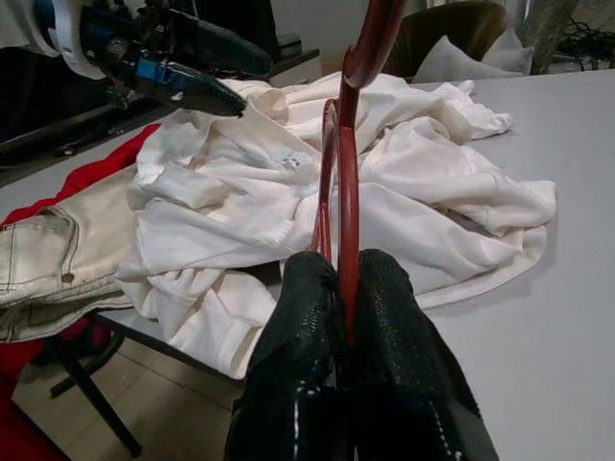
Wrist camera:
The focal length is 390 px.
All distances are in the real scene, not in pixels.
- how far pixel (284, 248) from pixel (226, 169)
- About 0.087 metres.
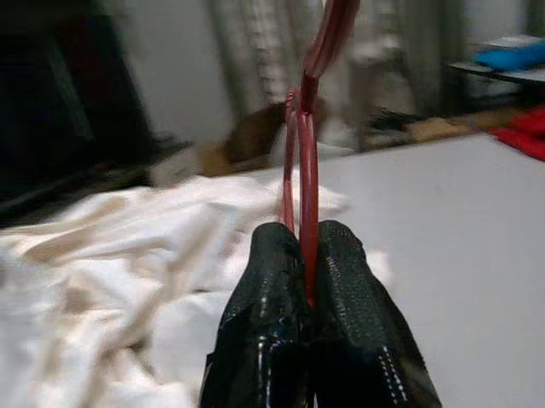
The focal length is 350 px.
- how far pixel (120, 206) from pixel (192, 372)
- About 0.213 metres.
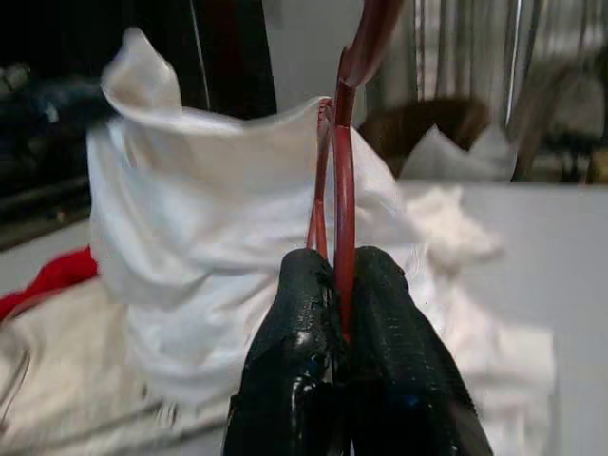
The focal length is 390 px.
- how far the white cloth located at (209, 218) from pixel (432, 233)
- About 0.332 metres.
